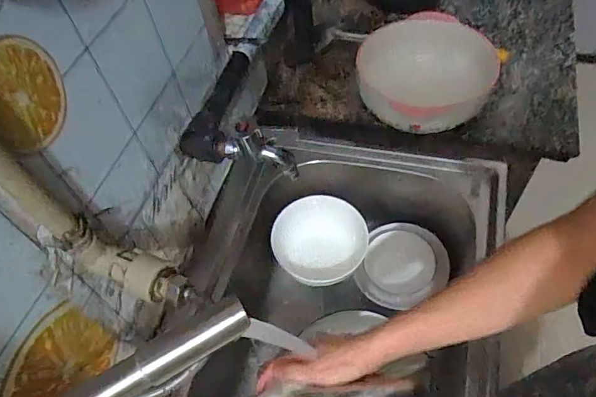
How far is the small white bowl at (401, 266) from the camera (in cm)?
71.0
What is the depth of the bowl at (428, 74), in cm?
66.9
